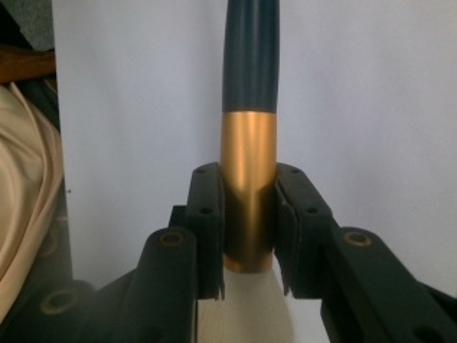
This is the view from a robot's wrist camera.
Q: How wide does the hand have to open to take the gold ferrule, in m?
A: 0.012
